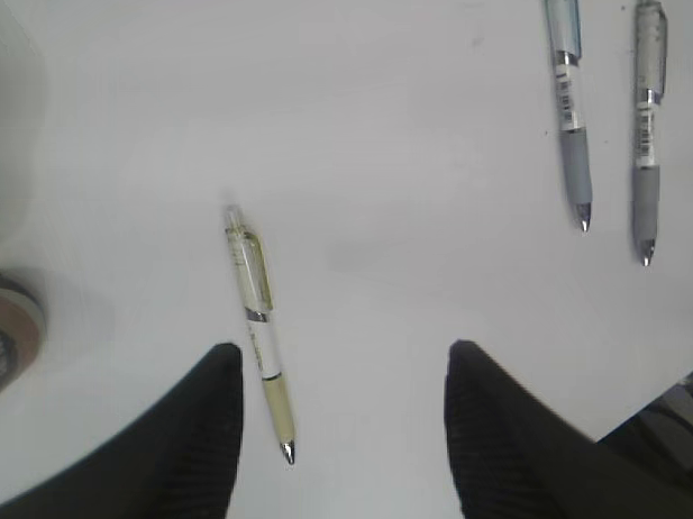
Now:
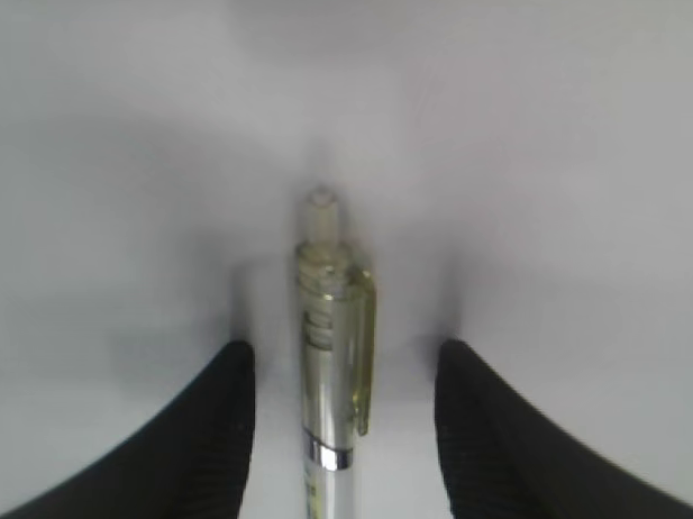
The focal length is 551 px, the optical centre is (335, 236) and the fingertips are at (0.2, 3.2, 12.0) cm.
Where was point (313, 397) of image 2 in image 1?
[244, 288]
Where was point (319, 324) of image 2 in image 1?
[238, 255]
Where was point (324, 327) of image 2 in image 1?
[240, 256]
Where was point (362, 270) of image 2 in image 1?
[251, 234]
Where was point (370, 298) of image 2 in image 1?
[256, 244]
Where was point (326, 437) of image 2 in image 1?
[254, 306]
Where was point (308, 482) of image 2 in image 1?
[250, 333]
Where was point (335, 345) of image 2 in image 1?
[246, 263]
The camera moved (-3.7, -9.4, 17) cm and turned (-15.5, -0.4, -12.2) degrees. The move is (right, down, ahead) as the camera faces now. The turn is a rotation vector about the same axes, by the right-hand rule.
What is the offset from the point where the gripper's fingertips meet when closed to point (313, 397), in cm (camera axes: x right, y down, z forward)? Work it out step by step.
Match in image 1: (244, 288)
Lens distortion: small
With the camera's turn undone = (244, 288) rotated by (15.5, 0.4, 12.2) degrees = (254, 118)
Shift in y = 118 − 397 = -279 px
Pixels from centre = 118 − 236 = -118 px
Depth = (focal length × move down − pixels from centre × move ahead) ÷ shift = (551 × (-9.4) − (-118) × 17) ÷ (-279) = (-5179.4 − (-2006)) ÷ (-279) = -3173.4 ÷ (-279) = 11.4 cm
Right of the camera = (x − centre x) × depth ÷ focal length = (313 − 335) × 11.4 ÷ 551 = -0.5 cm
Down from the camera = (y − centre y) × depth ÷ focal length = (397 − 236) × 11.4 ÷ 551 = 3.3 cm
Offset = (right, down, depth) − fingertips = (-0.5, 3.3, 11.4) − (0.2, 3.2, 12.0) = (-0.7, 0.1, -0.6) cm
Between the fingers? yes
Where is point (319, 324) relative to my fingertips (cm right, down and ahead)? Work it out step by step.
Match in image 1: (238, 255)
Lens distortion: small
With the camera's turn undone = (238, 255) rotated by (15.5, 0.4, 12.2) degrees = (253, 83)
Shift in y = 83 − 324 = -241 px
Pixels from centre = 83 − 236 = -153 px
Depth = (focal length × move down − pixels from centre × move ahead) ÷ shift = (551 × (-9.4) − (-153) × 17) ÷ (-241) = (-5179.4 − (-2601)) ÷ (-241) = -2578.4 ÷ (-241) = 10.7 cm
Right of the camera = (x − centre x) × depth ÷ focal length = (319 − 335) × 10.7 ÷ 551 = -0.3 cm
Down from the camera = (y − centre y) × depth ÷ focal length = (324 − 236) × 10.7 ÷ 551 = 1.7 cm
Offset = (right, down, depth) − fingertips = (-0.3, 1.7, 10.7) − (0.2, 3.2, 12.0) = (-0.5, -1.5, -1.3) cm
Between the fingers? no
